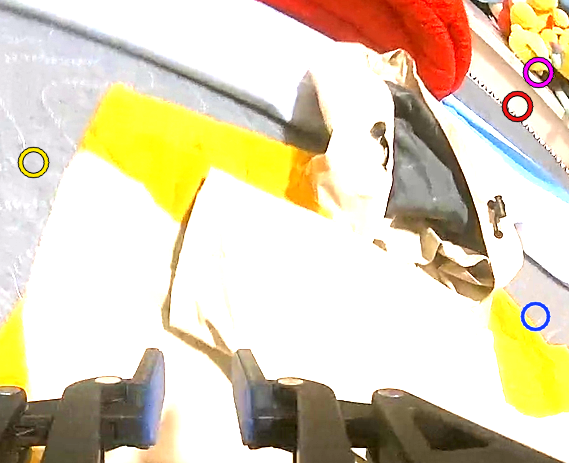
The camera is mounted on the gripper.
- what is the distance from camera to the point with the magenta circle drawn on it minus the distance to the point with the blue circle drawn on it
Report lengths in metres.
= 0.660
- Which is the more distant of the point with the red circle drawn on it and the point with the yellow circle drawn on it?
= point with the red circle drawn on it
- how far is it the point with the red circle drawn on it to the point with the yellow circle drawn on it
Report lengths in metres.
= 1.318
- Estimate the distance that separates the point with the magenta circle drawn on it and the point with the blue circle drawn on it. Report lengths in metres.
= 0.998
